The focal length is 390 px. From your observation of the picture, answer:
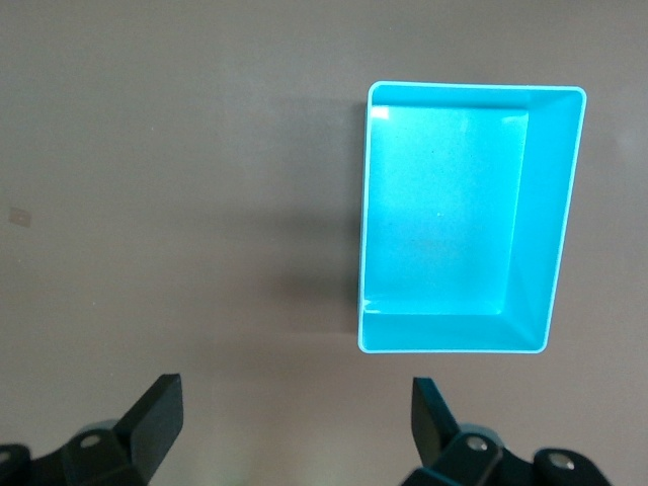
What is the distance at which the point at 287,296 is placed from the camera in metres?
0.574

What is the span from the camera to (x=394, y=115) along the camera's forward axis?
0.520 metres

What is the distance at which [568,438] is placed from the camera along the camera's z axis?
0.640m

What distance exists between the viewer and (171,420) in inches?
5.55

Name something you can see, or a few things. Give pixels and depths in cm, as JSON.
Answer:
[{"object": "blue box", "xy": [552, 213], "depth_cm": 47.2}]

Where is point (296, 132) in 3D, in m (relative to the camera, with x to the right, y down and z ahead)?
(-0.041, -0.151, 0.524)

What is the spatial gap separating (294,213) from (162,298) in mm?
231

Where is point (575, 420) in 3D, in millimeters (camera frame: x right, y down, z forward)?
(406, 287, 632)

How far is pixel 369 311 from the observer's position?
0.584 meters

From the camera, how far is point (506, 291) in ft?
1.892

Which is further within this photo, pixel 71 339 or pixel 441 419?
pixel 71 339

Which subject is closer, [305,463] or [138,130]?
[138,130]

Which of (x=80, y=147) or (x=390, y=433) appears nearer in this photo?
(x=80, y=147)

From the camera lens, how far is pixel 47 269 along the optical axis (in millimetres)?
559

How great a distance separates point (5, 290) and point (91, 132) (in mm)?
269

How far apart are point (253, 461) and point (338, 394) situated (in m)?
0.185

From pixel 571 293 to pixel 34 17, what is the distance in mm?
820

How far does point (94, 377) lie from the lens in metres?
0.598
